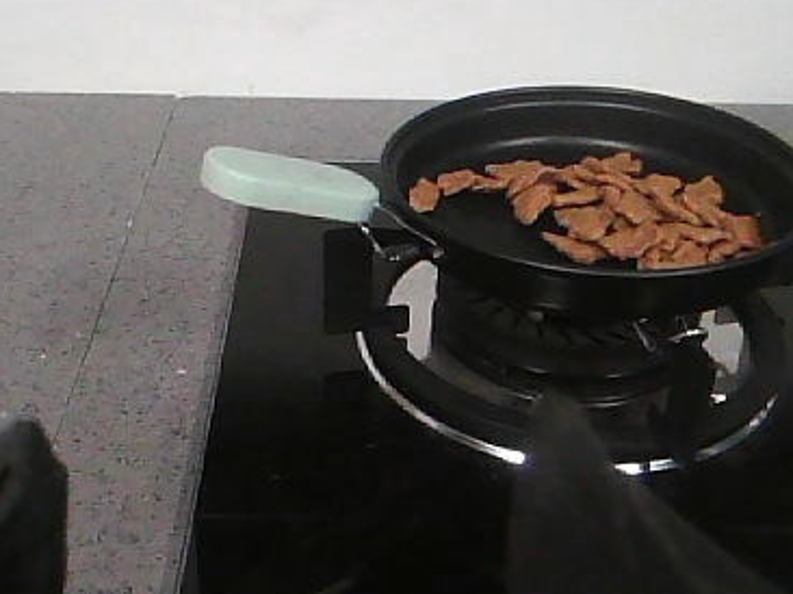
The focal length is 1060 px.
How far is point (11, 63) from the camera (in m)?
0.69
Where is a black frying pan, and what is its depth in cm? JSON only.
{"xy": [553, 124], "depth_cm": 48.4}
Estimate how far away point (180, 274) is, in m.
0.52
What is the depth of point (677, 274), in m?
0.34
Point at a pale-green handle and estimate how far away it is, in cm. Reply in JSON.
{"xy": [239, 174], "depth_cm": 34.8}
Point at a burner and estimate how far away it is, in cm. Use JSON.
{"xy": [475, 358], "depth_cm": 42.7}
